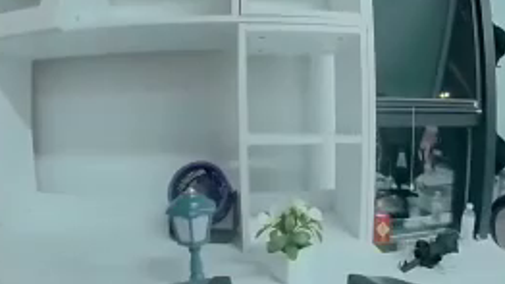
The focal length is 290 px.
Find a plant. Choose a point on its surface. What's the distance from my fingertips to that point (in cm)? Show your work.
Where the fingertips would meet: pixel (303, 266), depth ≈ 11.0 cm
Plant: pixel (295, 227), depth ≈ 49.1 cm
Forward = object depth − fingertip depth = 49.1 − 11.0 = 38.1 cm
Right of the fingertips ≈ 1.3 cm
Down from the fingertips ≈ 11.0 cm
Distance = √(forward² + right² + down²) = √(38.1² + 1.3² + 11.0²) = 39.7 cm
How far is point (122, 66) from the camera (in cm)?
84.2
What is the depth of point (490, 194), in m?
1.338
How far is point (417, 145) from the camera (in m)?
1.437
